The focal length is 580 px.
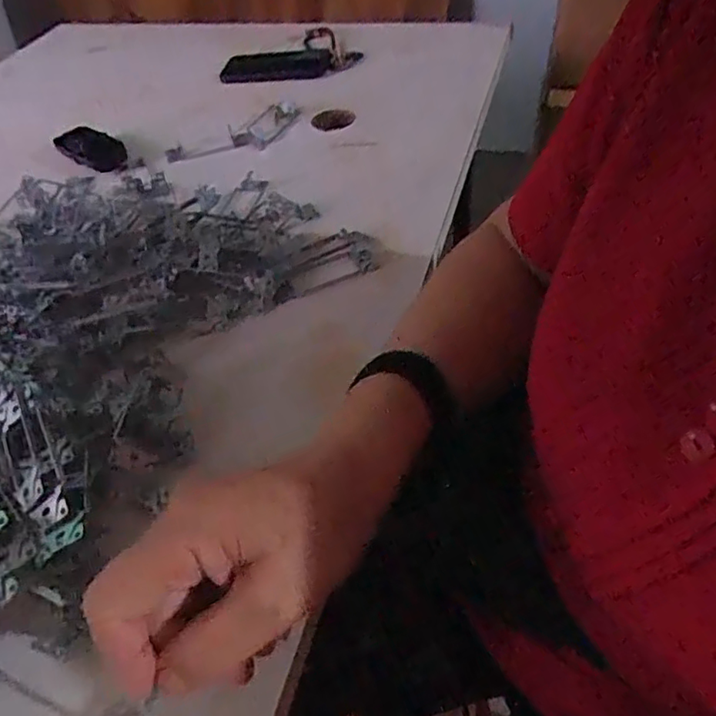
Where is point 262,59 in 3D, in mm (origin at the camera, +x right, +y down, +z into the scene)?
(-149, -462, 892)

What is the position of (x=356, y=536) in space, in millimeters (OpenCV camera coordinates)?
(-1, 82, 265)

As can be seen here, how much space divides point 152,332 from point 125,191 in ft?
0.809

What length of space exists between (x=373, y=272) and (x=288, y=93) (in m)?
0.386

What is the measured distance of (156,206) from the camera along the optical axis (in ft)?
2.157

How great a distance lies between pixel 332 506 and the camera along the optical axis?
10.24 inches

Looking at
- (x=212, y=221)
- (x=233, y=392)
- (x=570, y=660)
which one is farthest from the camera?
(x=212, y=221)

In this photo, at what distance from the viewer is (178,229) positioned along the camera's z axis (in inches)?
22.01

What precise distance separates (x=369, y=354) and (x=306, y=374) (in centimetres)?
5.6

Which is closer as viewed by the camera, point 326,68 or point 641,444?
point 641,444

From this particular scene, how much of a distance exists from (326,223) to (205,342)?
198 millimetres

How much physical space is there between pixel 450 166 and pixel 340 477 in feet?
1.589

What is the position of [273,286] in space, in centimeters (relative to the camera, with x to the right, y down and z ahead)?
(-7.9, -6.8, 54.1)

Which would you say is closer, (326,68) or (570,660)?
(570,660)

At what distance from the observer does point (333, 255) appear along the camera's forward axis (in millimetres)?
565

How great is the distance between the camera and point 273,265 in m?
0.557

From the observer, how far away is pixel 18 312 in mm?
497

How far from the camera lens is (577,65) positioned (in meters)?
0.867

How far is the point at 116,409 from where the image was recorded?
0.428 metres

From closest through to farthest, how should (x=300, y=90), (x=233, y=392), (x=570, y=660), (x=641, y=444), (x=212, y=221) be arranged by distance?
(x=641, y=444) < (x=570, y=660) < (x=233, y=392) < (x=212, y=221) < (x=300, y=90)

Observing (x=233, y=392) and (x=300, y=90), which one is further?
(x=300, y=90)

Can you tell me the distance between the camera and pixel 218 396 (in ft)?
1.521

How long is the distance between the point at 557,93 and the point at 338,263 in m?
0.538
